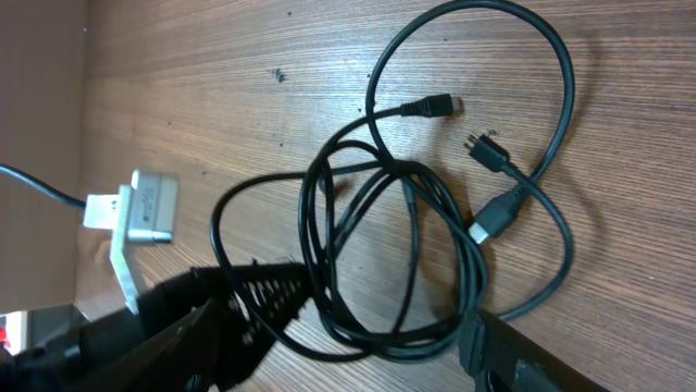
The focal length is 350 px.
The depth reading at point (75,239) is 79 cm.
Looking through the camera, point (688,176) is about 19 cm away.
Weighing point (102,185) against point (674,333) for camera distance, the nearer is point (674,333).
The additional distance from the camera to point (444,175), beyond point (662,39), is 8 cm.
